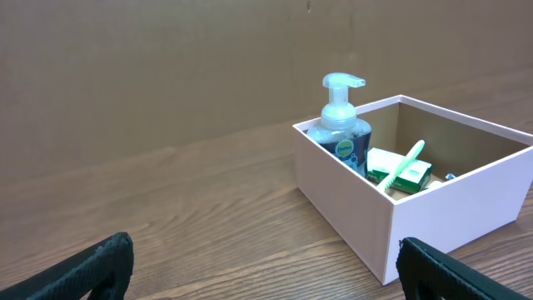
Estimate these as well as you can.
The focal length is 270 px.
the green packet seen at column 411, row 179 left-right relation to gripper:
Right.
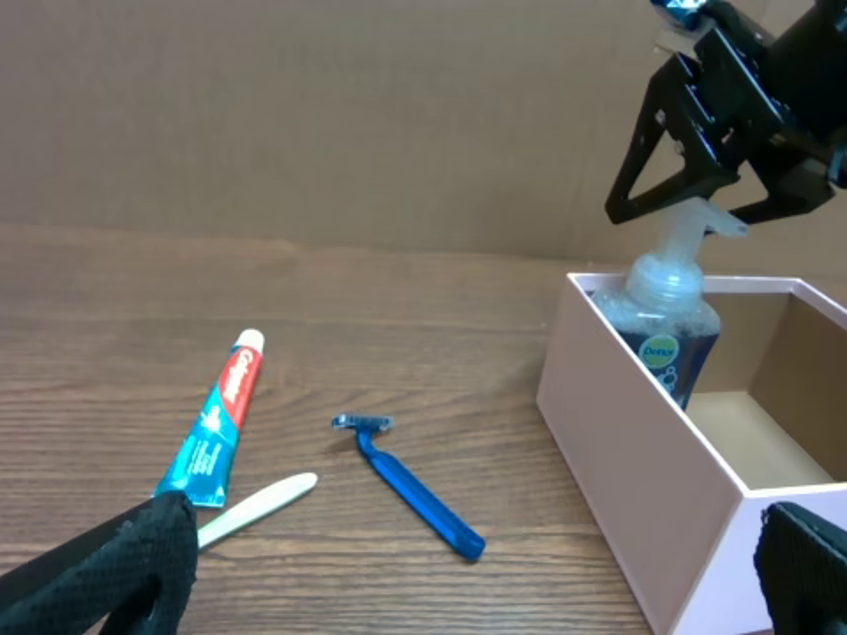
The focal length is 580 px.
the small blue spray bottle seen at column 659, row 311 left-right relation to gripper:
Right.
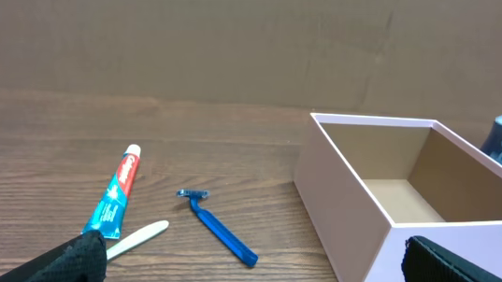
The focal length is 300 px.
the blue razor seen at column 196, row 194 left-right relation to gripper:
Left.
